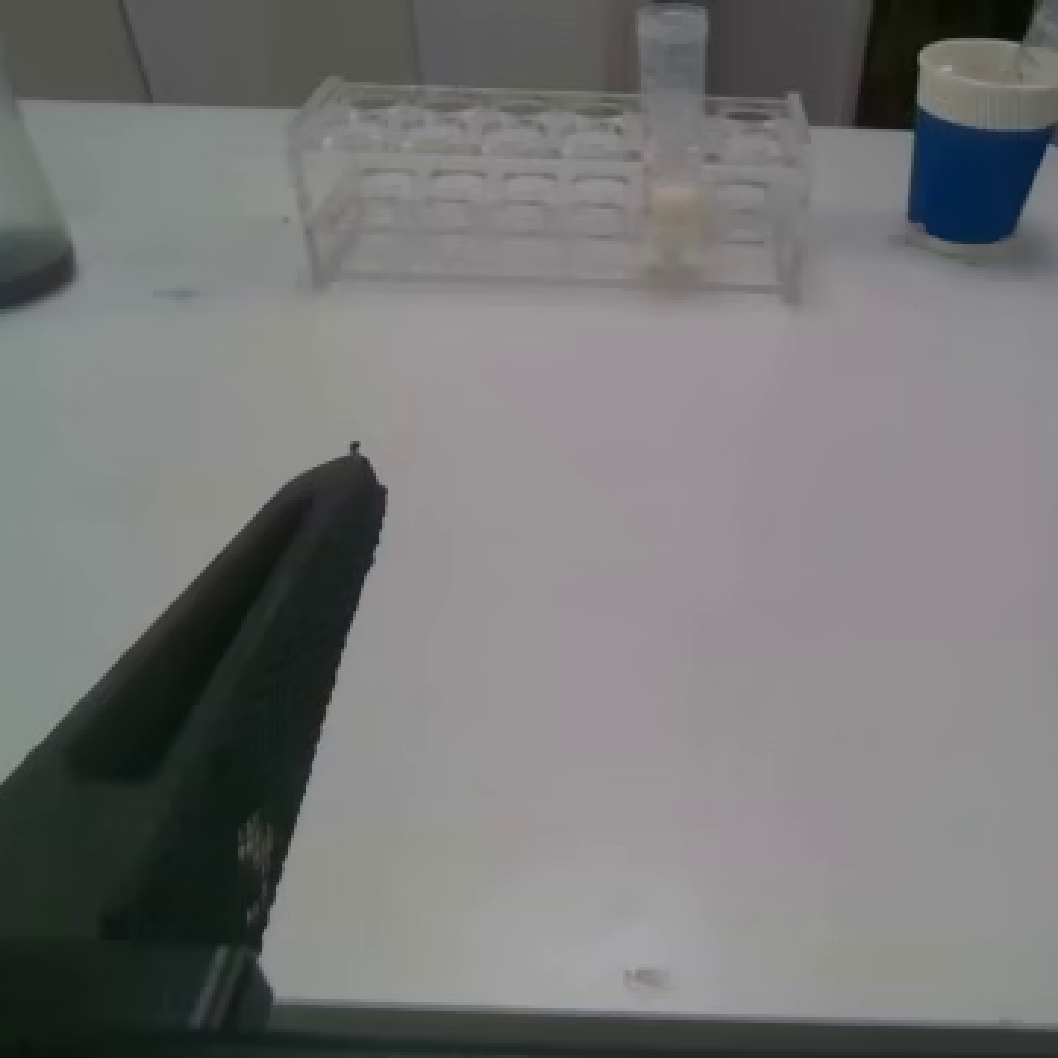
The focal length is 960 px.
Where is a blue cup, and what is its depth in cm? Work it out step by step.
Location: (994, 86)
Edge pixels: (914, 139), (1046, 150)
Span in the image = sqrt((1046 - 914)^2 + (150 - 139)^2) = 132 px
Actual span: about 6.4 cm
Depth = focal length * actual span / span in the image = 960 * 6.4 / 132 = 46.5 cm
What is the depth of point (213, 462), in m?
0.360
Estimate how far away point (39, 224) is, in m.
0.439
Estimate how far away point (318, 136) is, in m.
0.436
